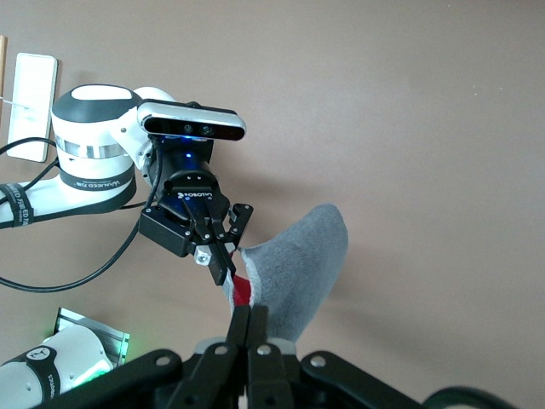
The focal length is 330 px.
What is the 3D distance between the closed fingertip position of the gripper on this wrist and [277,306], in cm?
1.7

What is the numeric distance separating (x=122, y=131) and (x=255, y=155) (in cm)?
29.9

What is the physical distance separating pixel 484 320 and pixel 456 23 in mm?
511

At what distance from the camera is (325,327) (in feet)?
2.055

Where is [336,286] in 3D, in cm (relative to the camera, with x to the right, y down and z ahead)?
(11.7, 15.2, 61.9)

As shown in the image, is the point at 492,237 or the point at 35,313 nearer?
the point at 492,237

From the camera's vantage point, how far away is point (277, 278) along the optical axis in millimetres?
180

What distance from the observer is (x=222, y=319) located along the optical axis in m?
0.677

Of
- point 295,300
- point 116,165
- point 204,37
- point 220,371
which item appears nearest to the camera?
point 220,371

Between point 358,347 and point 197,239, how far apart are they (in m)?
0.411

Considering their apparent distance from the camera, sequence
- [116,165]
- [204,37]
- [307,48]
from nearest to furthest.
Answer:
[116,165] → [307,48] → [204,37]

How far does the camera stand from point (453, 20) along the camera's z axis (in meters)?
0.558

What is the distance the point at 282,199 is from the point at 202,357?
0.531m

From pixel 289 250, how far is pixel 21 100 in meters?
0.887

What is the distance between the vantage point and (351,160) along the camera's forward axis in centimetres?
60.6

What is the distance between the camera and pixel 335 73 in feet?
1.994

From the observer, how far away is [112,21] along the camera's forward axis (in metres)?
0.719

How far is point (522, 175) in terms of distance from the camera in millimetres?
540

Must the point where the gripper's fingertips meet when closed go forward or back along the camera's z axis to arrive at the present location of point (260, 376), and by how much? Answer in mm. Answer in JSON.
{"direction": "back", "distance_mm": 63}

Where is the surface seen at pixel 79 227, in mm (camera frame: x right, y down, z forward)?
(-450, 51, 755)

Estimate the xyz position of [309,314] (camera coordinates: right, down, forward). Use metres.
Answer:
(0.021, 0.066, 0.199)

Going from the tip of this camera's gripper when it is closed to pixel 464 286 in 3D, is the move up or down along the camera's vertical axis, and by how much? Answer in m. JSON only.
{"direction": "down", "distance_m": 0.080}

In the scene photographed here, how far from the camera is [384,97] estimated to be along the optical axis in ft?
1.932

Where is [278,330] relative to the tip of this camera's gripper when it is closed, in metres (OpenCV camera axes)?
(0.013, 0.006, 0.011)

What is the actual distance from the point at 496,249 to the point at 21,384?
2.869 feet

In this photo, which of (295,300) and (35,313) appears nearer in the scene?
(295,300)
